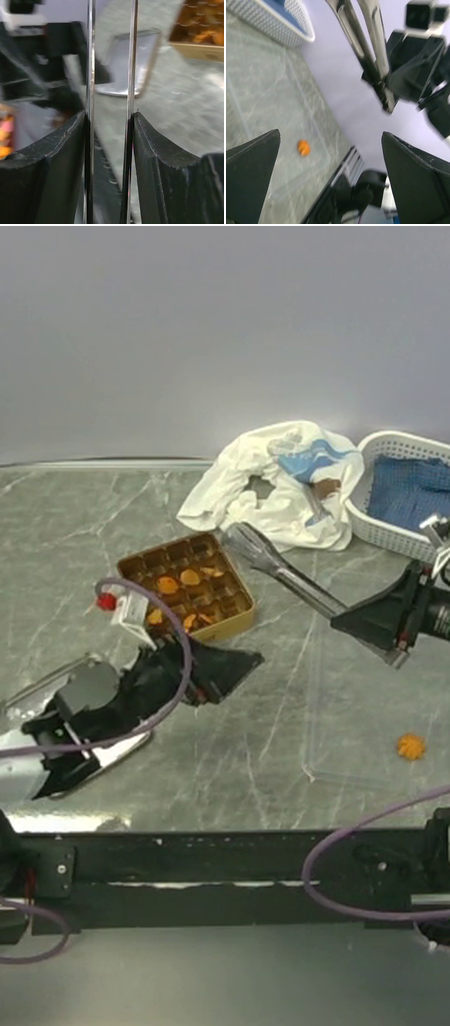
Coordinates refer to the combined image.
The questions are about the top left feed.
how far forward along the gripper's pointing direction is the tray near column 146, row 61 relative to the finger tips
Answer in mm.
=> 316 millimetres
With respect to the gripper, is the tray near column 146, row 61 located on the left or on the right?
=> right
